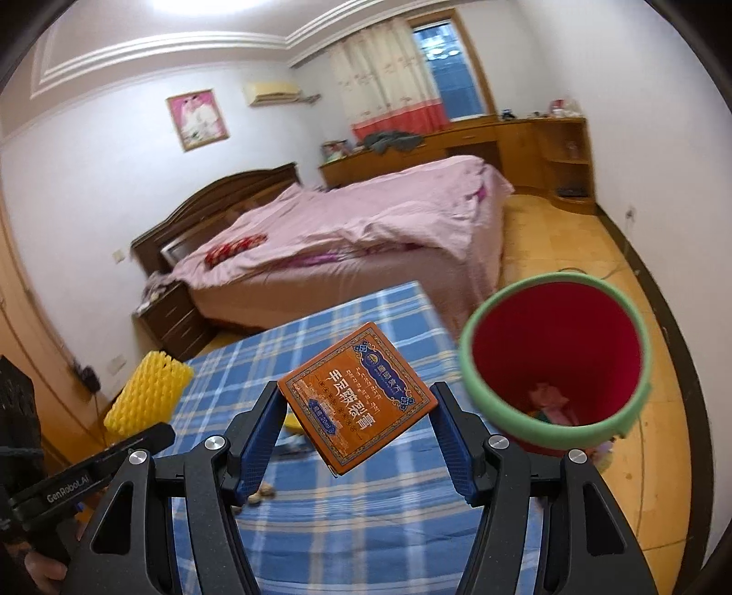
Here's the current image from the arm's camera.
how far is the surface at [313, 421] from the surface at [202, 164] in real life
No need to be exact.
Roughly 9 feet in a straight line.
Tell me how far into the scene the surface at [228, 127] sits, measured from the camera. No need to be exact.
I'd say 7 feet.
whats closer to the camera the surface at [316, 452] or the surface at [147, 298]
The surface at [316, 452] is closer to the camera.
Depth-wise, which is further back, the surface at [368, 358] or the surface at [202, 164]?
The surface at [202, 164] is further.
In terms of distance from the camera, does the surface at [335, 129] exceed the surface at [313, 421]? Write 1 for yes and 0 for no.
1
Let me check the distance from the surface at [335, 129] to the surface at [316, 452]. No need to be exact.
~13 feet
